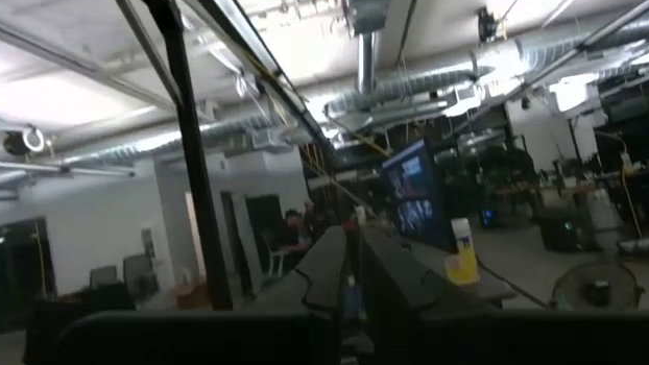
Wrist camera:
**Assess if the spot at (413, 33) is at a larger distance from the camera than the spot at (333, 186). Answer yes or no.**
no

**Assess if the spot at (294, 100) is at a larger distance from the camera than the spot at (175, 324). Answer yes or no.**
yes

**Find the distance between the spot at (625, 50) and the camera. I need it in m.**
4.40 m

